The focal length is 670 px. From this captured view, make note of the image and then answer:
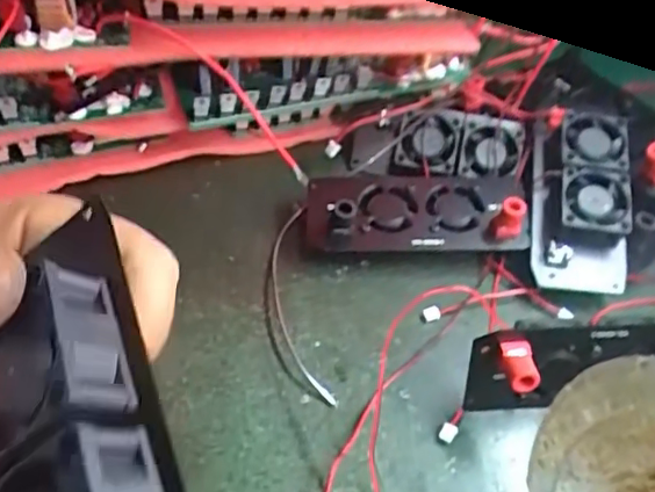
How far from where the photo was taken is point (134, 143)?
486 mm

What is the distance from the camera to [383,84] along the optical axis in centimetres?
51.2

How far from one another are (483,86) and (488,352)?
261mm

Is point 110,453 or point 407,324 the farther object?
point 407,324

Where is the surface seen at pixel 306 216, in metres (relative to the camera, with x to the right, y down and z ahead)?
(-0.014, -0.020, 0.445)

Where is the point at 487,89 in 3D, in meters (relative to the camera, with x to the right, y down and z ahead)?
(0.127, -0.124, 0.531)

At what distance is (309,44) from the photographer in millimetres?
455

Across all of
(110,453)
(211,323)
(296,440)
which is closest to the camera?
(110,453)

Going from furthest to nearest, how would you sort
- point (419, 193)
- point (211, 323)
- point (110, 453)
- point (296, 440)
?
point (419, 193), point (211, 323), point (296, 440), point (110, 453)

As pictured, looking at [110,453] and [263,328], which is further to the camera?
[263,328]

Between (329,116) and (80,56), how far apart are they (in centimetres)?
20.8

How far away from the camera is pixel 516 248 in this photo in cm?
43.4

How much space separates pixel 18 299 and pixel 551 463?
0.753ft

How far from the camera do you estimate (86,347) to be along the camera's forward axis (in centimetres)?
15.5

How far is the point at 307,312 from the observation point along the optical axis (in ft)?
1.312

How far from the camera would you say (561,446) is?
0.279m

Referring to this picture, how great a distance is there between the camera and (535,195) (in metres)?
0.446

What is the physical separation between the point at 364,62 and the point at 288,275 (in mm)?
181

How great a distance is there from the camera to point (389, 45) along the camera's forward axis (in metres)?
0.488

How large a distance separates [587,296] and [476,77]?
0.198 metres

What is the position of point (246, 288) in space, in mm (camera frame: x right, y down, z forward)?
(-49, 26, 408)

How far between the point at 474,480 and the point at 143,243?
0.741ft
